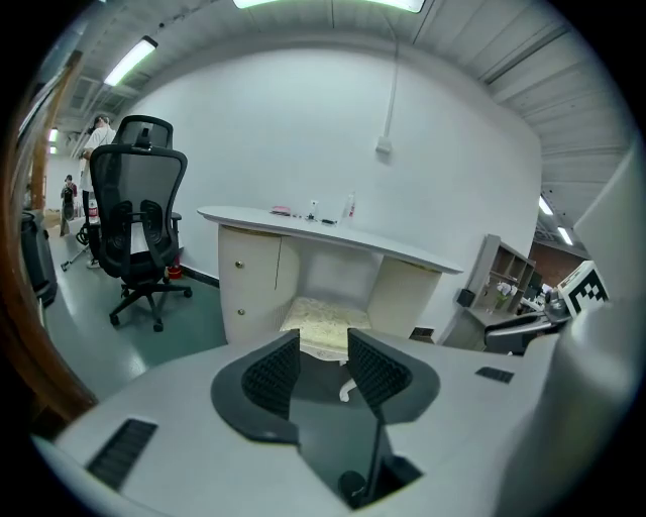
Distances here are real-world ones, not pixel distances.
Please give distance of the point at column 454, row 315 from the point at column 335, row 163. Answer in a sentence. Measured point to point, the point at column 454, row 315 and the point at column 335, row 163 are 61.5 inches apart.
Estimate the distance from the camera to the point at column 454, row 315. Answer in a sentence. The point at column 454, row 315 sits 41.7 inches from the camera.
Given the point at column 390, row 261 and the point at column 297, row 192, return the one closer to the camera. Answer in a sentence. Of the point at column 390, row 261 and the point at column 297, row 192, the lower depth value goes to the point at column 390, row 261.
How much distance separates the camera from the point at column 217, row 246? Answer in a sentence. The point at column 217, row 246 has a depth from the camera of 41.0 inches.
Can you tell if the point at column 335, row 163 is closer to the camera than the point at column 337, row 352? No.
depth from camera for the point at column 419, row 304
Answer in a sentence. The point at column 419, row 304 appears at a camera distance of 23.4 inches.
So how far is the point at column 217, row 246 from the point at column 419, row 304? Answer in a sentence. In the real scene, the point at column 217, row 246 and the point at column 419, row 304 are separated by 53.3 inches, point to point.
